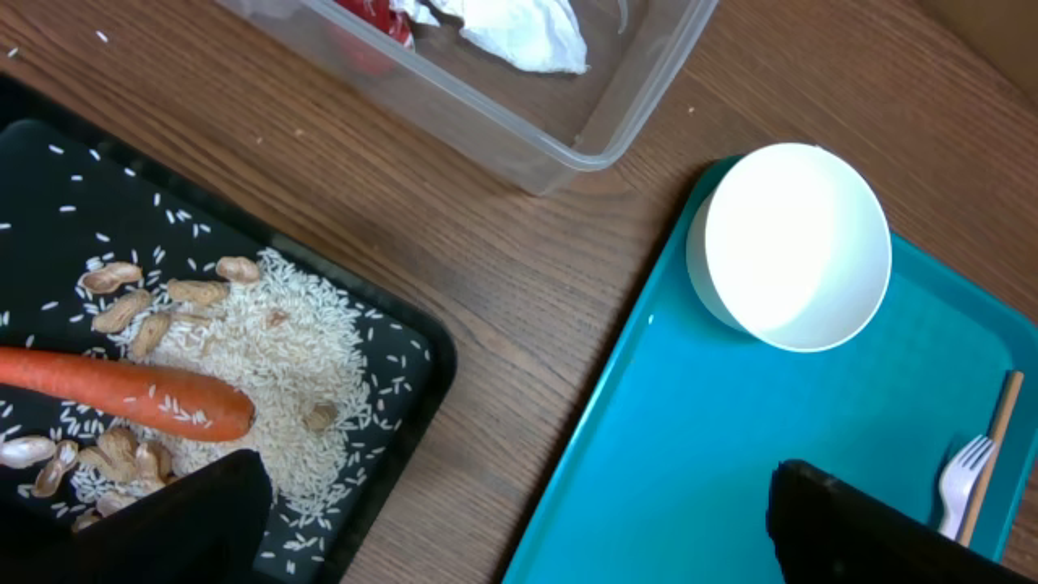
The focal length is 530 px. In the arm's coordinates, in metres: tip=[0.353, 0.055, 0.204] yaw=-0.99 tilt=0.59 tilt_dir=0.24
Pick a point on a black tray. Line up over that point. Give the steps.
Black tray: pixel (49, 242)
Spot straight below the gripper: (440, 386)
Error right in the image ≈ -0.199 m
Error up in the image ≈ 0.072 m
Image right, in the arm's axes = (cos(yaw), sin(yaw)) = (cos(-0.99), sin(-0.99)) = (0.549, -0.836)
Image up, in the arm's axes = (-sin(yaw), cos(yaw)) = (0.836, 0.549)
Move = error right * image right + error up * image up = -0.199 * (0.549, -0.836) + 0.072 * (0.836, 0.549) = (-0.049, 0.206) m
Target = tip + move = (0.353, 0.055) + (-0.049, 0.206) = (0.304, 0.261) m
Distance to move = sqrt((-0.049)^2 + 0.206^2) = 0.212 m
Lined up to begin with (within 0.02 m)? 0.212 >= 0.02, so no
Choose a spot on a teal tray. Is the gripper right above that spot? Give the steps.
Teal tray: pixel (711, 406)
Spot straight below the gripper: (440, 386)
Error right in the image ≈ 0.170 m
Error up in the image ≈ -0.014 m
Image right, in the arm's axes = (cos(yaw), sin(yaw)) = (cos(-0.99), sin(-0.99)) = (0.549, -0.836)
Image up, in the arm's axes = (-sin(yaw), cos(yaw)) = (0.836, 0.549)
Move = error right * image right + error up * image up = 0.170 * (0.549, -0.836) + (-0.014) * (0.836, 0.549) = (0.082, -0.150) m
Target = tip + move = (0.353, 0.055) + (0.082, -0.150) = (0.435, -0.095) m
Distance to move = sqrt(0.082^2 + (-0.150)^2) = 0.171 m
Lined up (within 0.02 m)? 0.171 >= 0.02, so no
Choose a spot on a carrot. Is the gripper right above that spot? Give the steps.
Carrot: pixel (109, 386)
Spot straight below the gripper: (440, 386)
Error right in the image ≈ -0.158 m
Error up in the image ≈ 0.001 m
Image right, in the arm's axes = (cos(yaw), sin(yaw)) = (cos(-0.99), sin(-0.99)) = (0.549, -0.836)
Image up, in the arm's axes = (-sin(yaw), cos(yaw)) = (0.836, 0.549)
Move = error right * image right + error up * image up = -0.158 * (0.549, -0.836) + 0.001 * (0.836, 0.549) = (-0.086, 0.133) m
Target = tip + move = (0.353, 0.055) + (-0.086, 0.133) = (0.267, 0.188) m
Distance to move = sqrt((-0.086)^2 + 0.133^2) = 0.158 m
Lined up (within 0.02 m)? 0.158 >= 0.02, so no
